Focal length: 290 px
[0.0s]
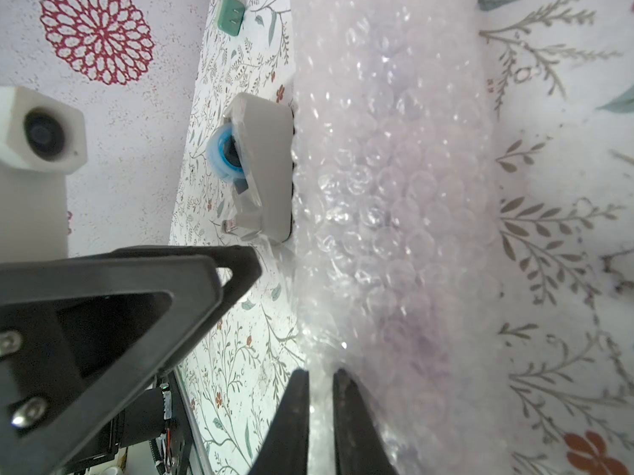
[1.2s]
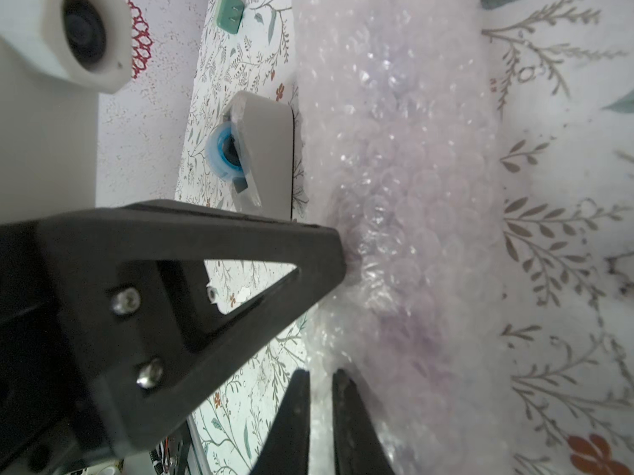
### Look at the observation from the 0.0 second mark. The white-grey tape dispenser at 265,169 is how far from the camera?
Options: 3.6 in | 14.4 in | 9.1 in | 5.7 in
9.1 in

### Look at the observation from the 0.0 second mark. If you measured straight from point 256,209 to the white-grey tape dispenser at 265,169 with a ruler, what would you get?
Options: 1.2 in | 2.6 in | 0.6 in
1.2 in

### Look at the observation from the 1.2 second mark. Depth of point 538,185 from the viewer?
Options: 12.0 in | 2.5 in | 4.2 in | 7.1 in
4.2 in

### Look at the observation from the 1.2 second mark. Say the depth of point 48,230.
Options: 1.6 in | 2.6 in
2.6 in

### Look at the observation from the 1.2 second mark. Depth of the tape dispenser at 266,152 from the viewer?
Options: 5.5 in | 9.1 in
9.1 in

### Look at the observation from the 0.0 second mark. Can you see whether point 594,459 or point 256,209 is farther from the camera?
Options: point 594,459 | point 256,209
point 256,209

